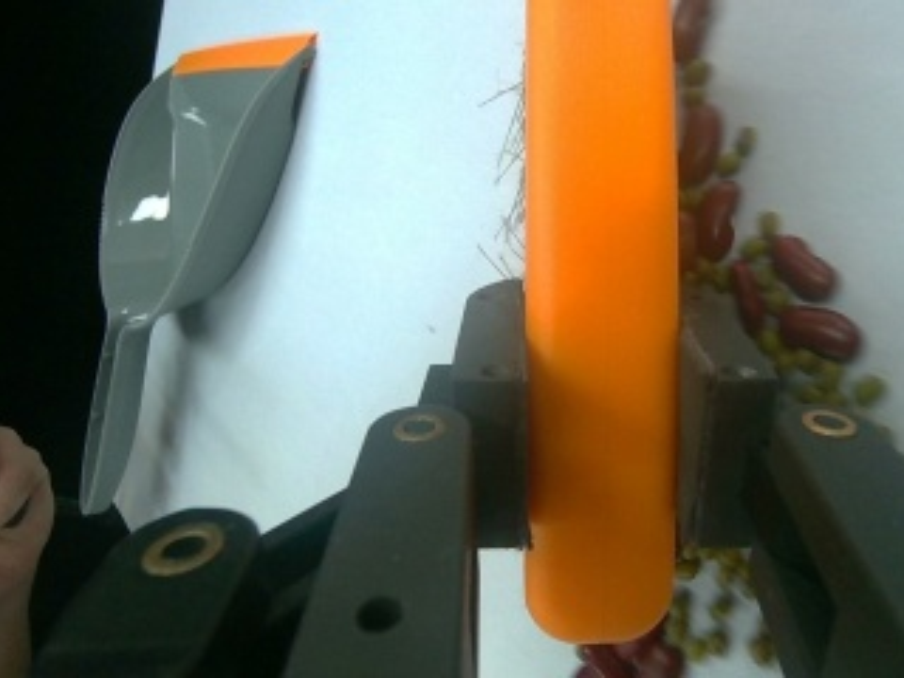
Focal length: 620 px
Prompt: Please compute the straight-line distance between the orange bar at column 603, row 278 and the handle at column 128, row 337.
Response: 30.7 centimetres

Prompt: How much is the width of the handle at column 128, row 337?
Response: 2.6 centimetres

